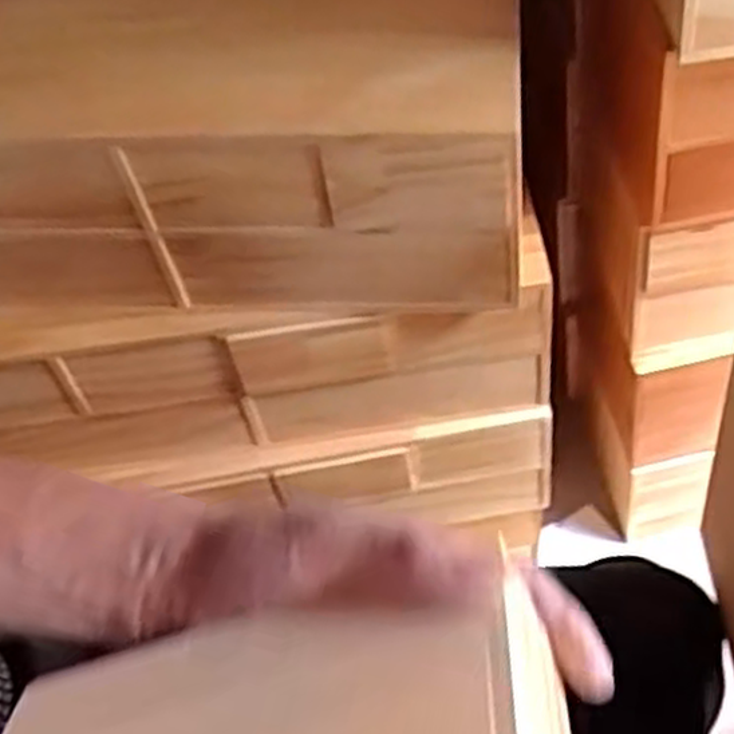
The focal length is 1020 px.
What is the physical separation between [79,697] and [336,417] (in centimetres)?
44.5

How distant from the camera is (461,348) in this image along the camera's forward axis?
0.762m

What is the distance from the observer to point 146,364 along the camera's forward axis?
2.489ft

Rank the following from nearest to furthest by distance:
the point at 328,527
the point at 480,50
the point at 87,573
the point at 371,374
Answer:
the point at 328,527
the point at 87,573
the point at 480,50
the point at 371,374

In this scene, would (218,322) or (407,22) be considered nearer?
(407,22)

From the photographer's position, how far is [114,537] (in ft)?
1.348

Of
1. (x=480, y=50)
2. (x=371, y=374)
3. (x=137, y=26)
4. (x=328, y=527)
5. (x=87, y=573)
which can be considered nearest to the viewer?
(x=328, y=527)

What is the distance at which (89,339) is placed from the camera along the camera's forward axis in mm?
748

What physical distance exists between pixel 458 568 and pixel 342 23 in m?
0.436

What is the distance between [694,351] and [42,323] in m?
0.513

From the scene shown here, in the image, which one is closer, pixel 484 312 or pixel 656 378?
pixel 484 312

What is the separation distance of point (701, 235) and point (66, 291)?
1.480ft

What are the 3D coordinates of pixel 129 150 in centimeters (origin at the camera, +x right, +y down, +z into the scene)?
(-13.8, -12.9, 61.6)

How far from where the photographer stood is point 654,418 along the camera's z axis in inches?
34.86

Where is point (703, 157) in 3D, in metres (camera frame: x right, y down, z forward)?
(0.225, -0.140, 0.651)

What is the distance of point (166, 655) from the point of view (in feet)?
1.275

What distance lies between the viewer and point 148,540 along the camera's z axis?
0.406 m

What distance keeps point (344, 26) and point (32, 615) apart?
417mm

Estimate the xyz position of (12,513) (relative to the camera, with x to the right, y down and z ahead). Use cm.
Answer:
(-13.5, 5.6, 41.5)

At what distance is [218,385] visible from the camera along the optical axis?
2.550 ft

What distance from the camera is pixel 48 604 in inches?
16.19

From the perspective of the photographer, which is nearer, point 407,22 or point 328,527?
point 328,527

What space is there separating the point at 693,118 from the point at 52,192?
40.4 cm
